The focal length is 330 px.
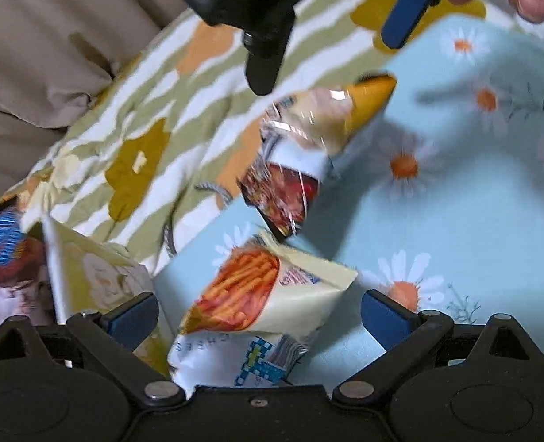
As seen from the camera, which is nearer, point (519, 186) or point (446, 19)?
point (519, 186)

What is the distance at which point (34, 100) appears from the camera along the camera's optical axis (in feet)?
2.908

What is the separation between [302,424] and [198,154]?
582 mm

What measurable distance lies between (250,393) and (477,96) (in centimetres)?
25.5

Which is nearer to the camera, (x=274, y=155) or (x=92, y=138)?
(x=274, y=155)

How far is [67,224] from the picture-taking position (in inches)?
29.16

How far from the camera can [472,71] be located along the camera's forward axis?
0.216m

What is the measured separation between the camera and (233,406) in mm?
57

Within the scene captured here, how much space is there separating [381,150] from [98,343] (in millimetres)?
216

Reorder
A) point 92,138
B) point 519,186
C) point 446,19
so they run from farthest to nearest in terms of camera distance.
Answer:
point 92,138
point 446,19
point 519,186

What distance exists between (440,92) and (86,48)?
3.713 feet

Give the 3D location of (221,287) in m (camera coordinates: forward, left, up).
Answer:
(0.161, 0.025, -0.033)

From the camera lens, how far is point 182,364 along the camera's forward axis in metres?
0.149

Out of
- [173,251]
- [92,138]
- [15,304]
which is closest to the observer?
[15,304]

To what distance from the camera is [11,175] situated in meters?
1.073

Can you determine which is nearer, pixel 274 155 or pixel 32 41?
pixel 274 155

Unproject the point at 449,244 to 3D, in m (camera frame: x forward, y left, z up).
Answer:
(0.180, -0.108, -0.015)

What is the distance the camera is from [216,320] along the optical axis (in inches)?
5.86

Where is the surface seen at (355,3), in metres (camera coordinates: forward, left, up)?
(0.585, -0.184, 0.469)

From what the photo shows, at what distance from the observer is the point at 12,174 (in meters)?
1.073

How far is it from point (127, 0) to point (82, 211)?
0.799m

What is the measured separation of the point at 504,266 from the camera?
0.519 ft

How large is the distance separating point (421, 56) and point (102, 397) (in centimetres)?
31.2
